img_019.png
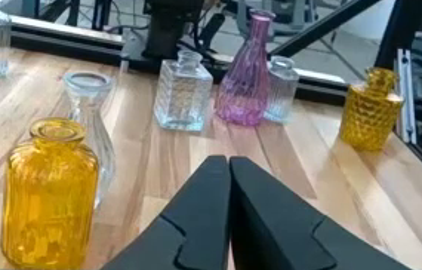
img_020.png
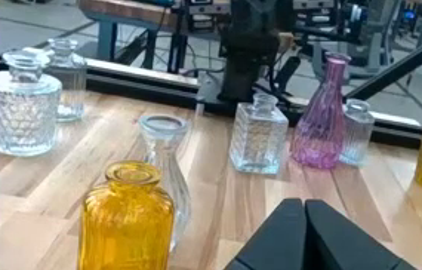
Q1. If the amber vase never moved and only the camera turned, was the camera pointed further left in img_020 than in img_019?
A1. Yes

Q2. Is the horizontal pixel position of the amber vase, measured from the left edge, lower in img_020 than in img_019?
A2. No

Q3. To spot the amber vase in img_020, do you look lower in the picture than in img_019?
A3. Yes

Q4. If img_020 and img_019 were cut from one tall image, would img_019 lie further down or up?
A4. Down

